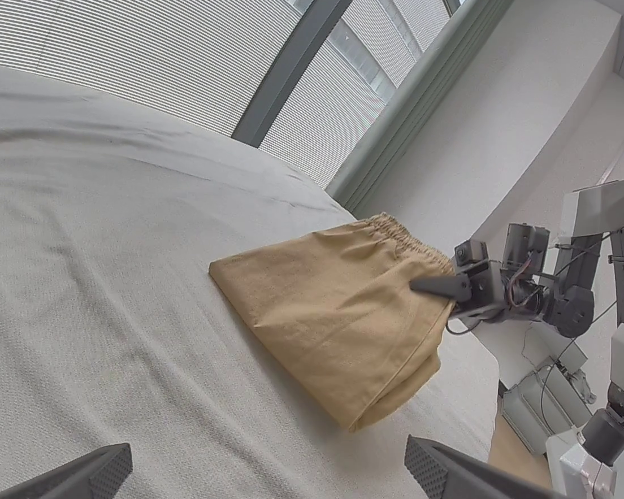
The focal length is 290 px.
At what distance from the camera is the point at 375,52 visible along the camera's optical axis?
1.595 m

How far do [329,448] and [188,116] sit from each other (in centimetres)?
145.3

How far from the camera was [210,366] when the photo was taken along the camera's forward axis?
0.240 meters

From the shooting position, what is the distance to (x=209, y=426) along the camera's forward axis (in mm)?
188

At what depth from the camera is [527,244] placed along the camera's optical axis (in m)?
0.343

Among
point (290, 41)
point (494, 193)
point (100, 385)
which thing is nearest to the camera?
point (100, 385)

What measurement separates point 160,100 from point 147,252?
115.8cm

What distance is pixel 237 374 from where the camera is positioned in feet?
0.825

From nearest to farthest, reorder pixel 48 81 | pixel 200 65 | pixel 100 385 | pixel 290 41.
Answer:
pixel 100 385 < pixel 48 81 < pixel 200 65 < pixel 290 41

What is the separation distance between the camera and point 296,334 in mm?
284

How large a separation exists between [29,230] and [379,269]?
385mm

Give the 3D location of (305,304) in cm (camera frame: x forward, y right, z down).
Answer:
(31.5, -0.6, 5.9)

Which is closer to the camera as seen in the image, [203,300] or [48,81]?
[203,300]

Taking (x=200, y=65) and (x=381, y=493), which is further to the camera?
(x=200, y=65)

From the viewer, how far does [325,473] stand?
21.3 centimetres

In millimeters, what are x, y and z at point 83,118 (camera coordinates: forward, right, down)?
(509, -483, -312)

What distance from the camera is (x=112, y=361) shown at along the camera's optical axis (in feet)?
0.584

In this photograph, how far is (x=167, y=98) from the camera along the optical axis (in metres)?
1.147

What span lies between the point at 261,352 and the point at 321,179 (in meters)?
1.825

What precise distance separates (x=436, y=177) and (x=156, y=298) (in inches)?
84.63

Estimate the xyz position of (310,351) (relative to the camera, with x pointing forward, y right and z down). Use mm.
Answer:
(273, 0, 98)

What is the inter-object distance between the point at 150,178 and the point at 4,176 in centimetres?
24.1

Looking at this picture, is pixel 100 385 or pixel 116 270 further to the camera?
pixel 116 270
